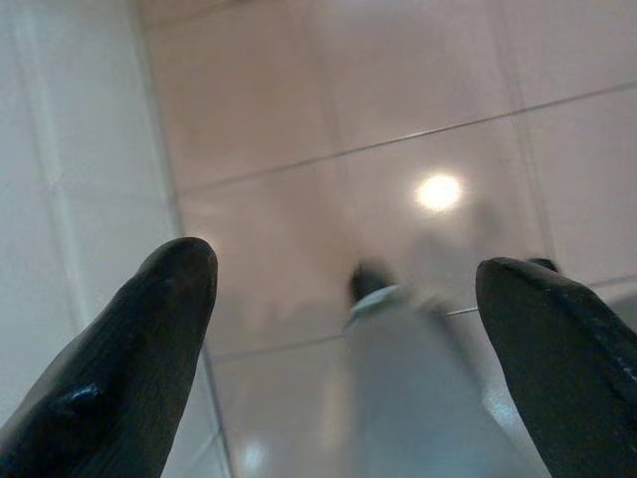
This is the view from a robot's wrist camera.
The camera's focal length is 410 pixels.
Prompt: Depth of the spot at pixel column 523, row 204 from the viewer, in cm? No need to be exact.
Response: 60 cm or so.

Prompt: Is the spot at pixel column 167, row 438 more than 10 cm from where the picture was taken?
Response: No.

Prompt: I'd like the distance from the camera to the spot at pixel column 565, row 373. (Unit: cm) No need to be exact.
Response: The spot at pixel column 565, row 373 sits about 7 cm away.

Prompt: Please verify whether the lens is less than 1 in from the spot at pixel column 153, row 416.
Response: No.

